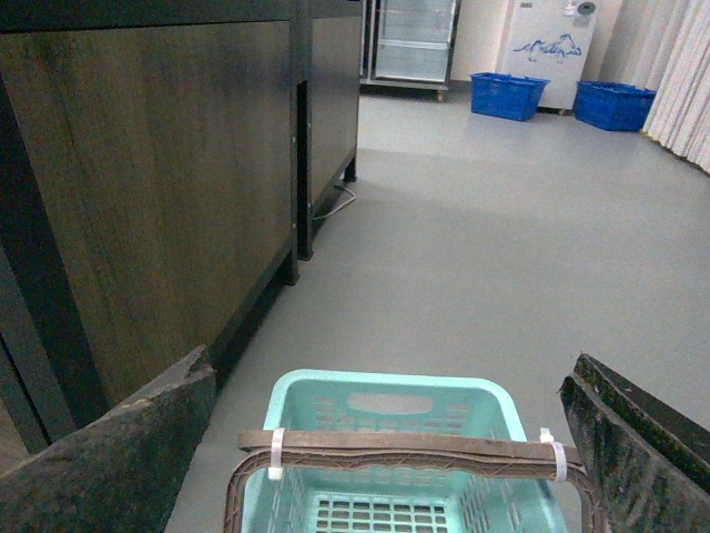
Between the surface at 306,513 and the surface at 600,381, what's the distance in centimetres? 59.6 cm.
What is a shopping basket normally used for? carrying goods while shopping
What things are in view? baskets, wood-panelled unit, glass-door cabinet, white appliance, curtain, gripper fingers
Work out how far the basket located at 323,390 is from the surface at 686,494. I need it in centimetres. 51.2 cm.
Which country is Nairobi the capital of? Kenya
depth of the basket located at 323,390
I need it in centimetres. 55.8 cm.
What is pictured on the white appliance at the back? blue mountains
